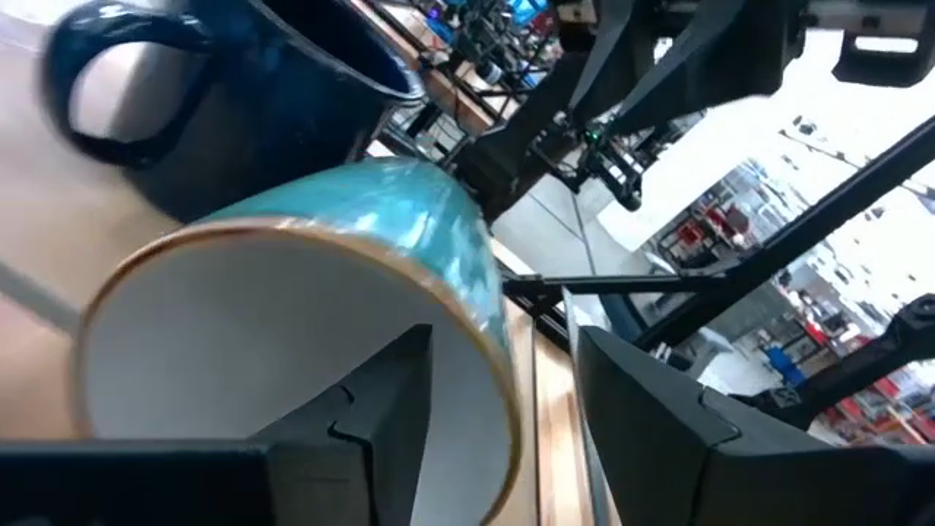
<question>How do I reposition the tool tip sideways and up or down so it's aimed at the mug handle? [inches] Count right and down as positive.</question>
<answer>-4.3, -2.9</answer>
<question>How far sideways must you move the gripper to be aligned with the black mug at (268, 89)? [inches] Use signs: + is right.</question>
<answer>-3.0</answer>
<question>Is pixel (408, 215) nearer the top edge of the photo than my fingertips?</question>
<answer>yes</answer>
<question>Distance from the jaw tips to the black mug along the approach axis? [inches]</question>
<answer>2.6</answer>
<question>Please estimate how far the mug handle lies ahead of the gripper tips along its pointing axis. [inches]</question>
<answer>1.8</answer>
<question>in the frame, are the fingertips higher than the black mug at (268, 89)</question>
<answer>no</answer>
